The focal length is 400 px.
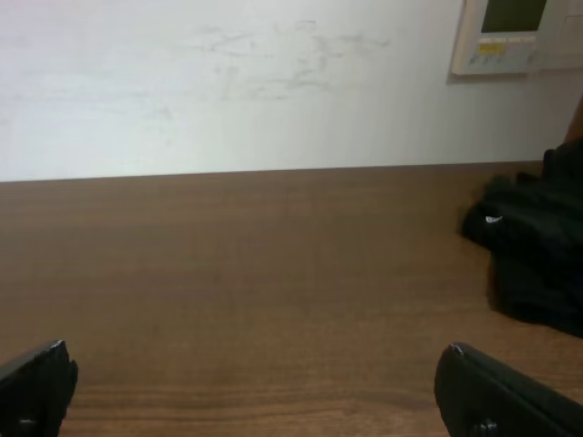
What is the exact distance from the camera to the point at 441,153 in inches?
26.11

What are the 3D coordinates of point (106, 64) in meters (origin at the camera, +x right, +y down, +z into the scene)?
(-0.254, -0.211, 0.516)

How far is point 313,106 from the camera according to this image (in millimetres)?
591

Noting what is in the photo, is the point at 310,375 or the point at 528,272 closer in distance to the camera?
the point at 310,375

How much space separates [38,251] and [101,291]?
120 millimetres

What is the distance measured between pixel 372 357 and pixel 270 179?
34.7 cm

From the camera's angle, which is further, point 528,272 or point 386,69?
point 386,69

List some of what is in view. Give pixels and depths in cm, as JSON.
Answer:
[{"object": "pale wall panel", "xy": [525, 30], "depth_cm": 57.3}]

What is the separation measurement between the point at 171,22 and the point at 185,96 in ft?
0.320

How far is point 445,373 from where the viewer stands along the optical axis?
0.096m

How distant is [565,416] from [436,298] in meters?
0.331

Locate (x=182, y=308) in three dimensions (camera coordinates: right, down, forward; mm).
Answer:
(-99, 83, 352)

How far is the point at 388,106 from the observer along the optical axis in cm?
60.8

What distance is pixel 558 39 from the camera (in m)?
0.588

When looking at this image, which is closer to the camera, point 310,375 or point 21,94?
point 310,375

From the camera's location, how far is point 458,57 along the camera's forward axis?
58.0 cm

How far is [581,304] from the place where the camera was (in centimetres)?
34.5

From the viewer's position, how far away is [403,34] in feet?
1.831
